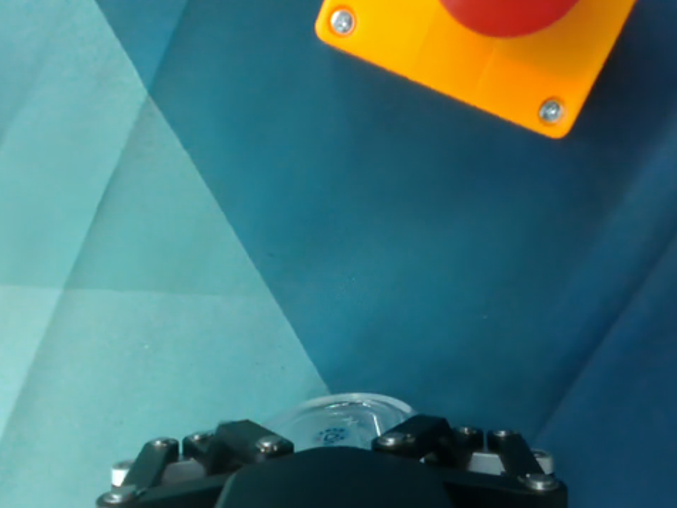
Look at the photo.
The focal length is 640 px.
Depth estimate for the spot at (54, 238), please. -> 0.263 metres or so.
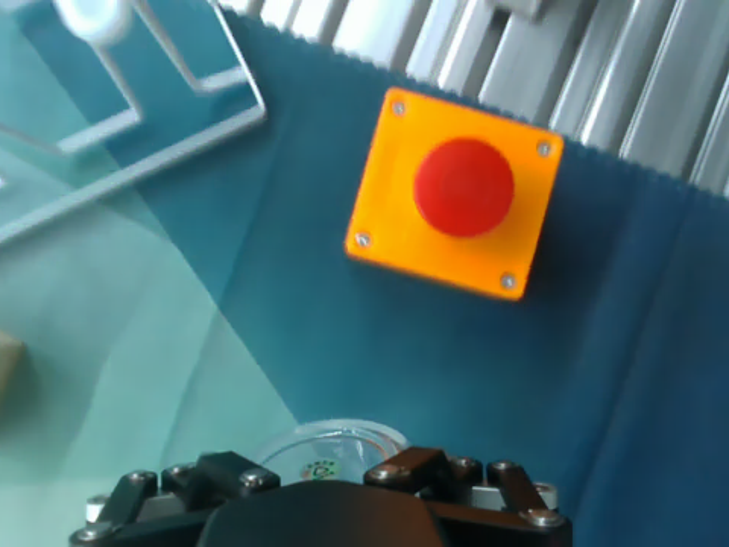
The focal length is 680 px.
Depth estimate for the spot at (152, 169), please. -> 0.344 metres or so.
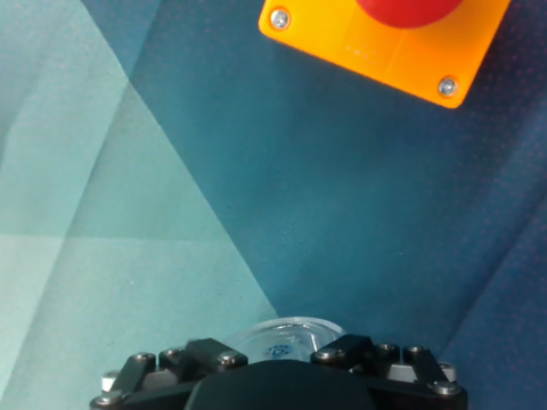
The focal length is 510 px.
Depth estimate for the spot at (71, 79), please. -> 0.279 metres or so.
